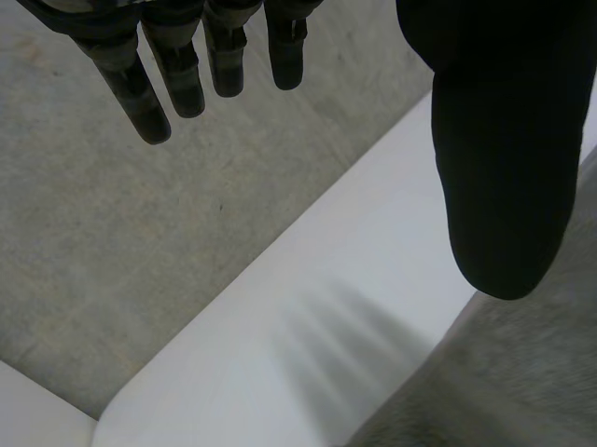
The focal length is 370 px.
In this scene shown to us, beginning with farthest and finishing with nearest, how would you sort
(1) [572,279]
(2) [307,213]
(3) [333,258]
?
(2) [307,213] → (3) [333,258] → (1) [572,279]

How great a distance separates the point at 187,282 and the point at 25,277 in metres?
0.21

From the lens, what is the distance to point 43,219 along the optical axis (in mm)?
491

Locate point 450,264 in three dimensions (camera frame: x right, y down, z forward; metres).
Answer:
(0.123, 0.031, 0.297)

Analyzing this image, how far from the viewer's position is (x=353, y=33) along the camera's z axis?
1.968 feet

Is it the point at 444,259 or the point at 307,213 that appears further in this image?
the point at 307,213

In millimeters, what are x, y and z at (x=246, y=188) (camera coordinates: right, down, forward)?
(-83, -60, 581)

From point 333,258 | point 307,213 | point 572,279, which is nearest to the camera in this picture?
point 572,279

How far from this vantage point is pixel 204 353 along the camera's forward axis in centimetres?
46.9

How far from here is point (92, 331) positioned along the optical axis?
1.758 ft

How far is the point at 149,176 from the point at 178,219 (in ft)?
0.24

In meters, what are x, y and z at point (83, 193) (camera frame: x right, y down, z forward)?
(-0.298, -0.046, 0.502)

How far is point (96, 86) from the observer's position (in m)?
0.49

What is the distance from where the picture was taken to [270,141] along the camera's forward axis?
582 mm

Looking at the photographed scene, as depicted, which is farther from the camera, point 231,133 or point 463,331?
point 231,133

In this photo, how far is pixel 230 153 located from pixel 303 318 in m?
0.30

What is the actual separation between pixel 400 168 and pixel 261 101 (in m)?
0.24

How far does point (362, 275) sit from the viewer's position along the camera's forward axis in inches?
14.45

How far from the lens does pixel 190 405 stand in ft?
1.31

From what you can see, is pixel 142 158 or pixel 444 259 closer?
pixel 444 259

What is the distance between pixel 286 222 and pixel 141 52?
1.066 ft

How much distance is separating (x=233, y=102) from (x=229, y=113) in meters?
0.02

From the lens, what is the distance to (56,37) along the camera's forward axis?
0.46m
